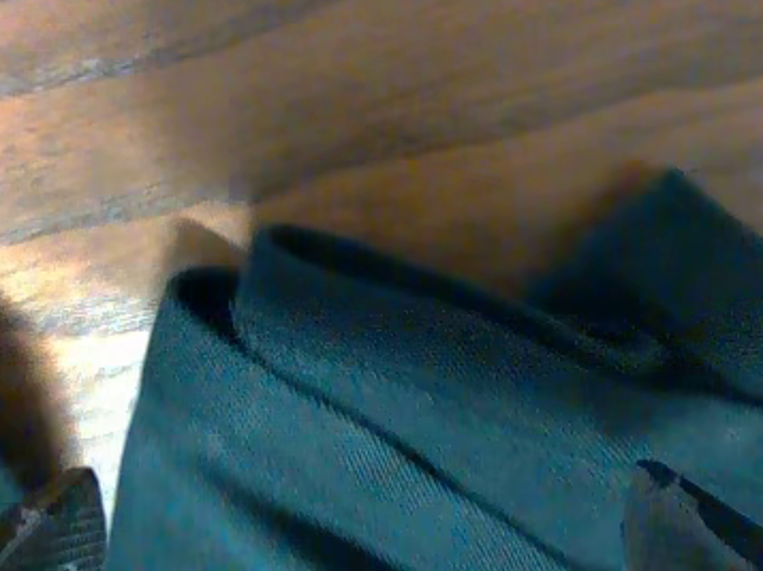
Prompt: does the gripper's pointing line pass within 2 cm of the black fabric at (396,424)
(Y/N)
Response: Y.

Prompt: How far forward must the end effector still travel before its fingertips come level with the black fabric at (396,424) (cm)? Reply in plain English.
Response: About 3.1 cm along the axis.

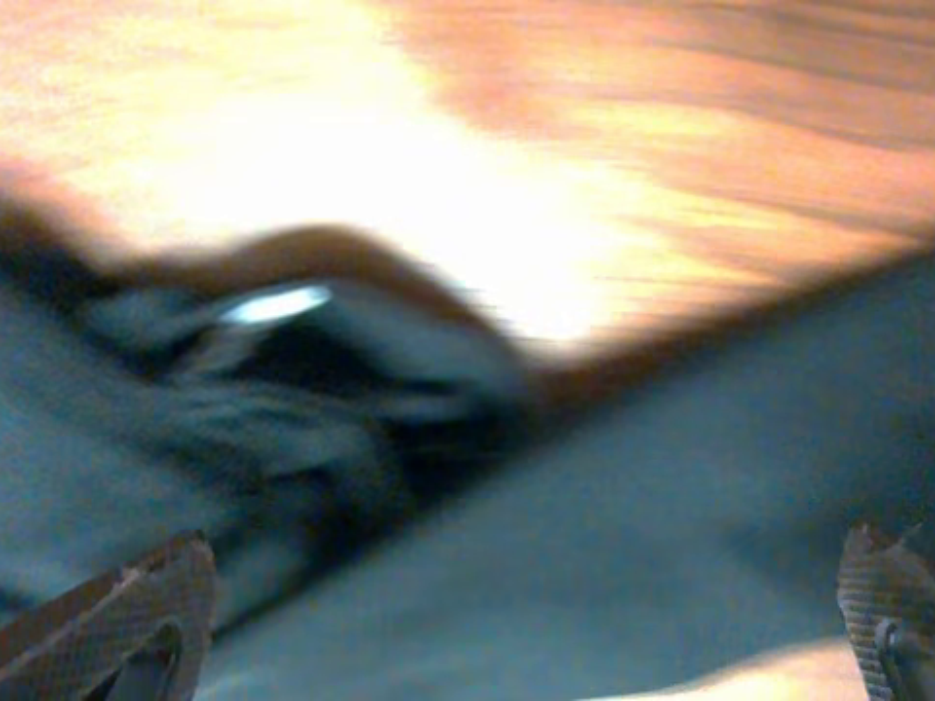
Prompt: How far forward must the end effector still travel before its fingertips come level with the black fabric at (88,448) (cm)? Reply in plain English.
Response: About 10.9 cm along the axis.

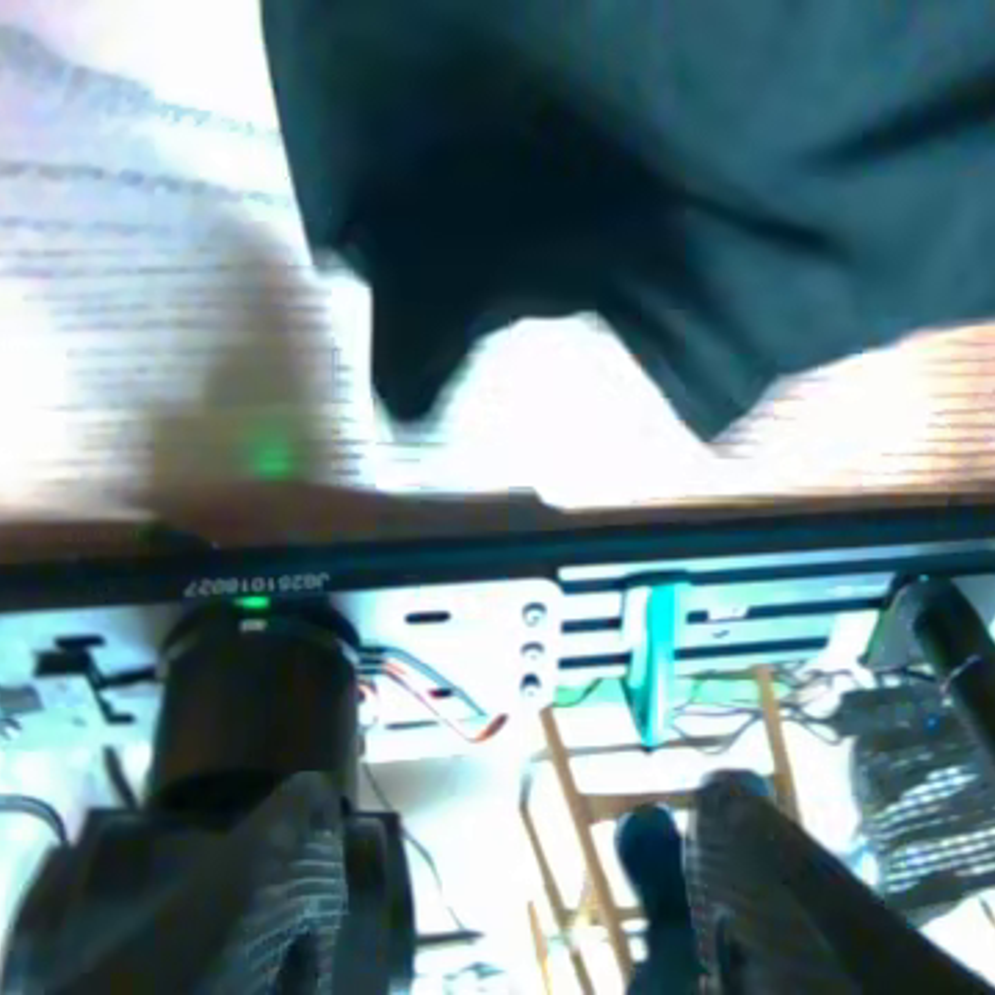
Prompt: How far forward must the end effector still travel before its fingertips come level with the black fabric at (780,178) (cm)? Reply in plain English.
Response: About 18.5 cm along the axis.

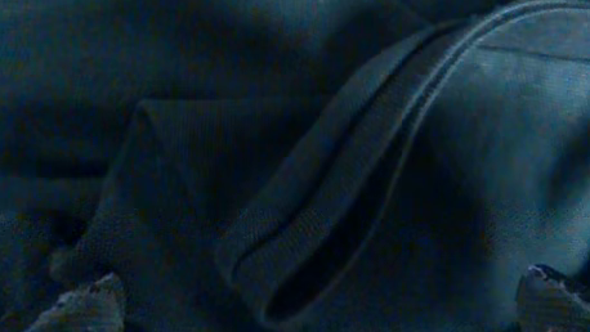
Prompt: How far forward must the end effector still travel before its fingertips come level with the garment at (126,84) (cm)? Reply in plain English.
Response: About 4.7 cm along the axis.

